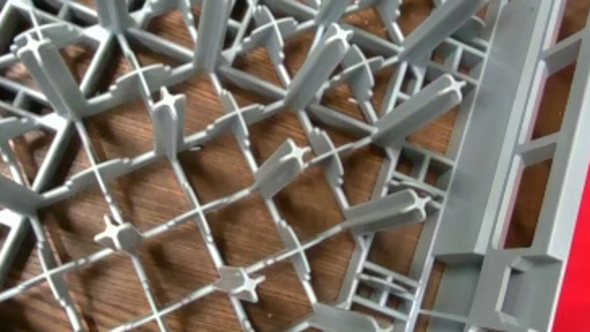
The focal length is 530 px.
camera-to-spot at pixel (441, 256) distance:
283 millimetres
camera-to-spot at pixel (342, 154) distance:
288 millimetres
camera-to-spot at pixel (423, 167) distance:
296 millimetres
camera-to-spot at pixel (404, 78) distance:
313 millimetres
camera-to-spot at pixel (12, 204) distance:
219 millimetres
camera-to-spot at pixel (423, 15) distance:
330 millimetres
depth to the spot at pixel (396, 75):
307 millimetres
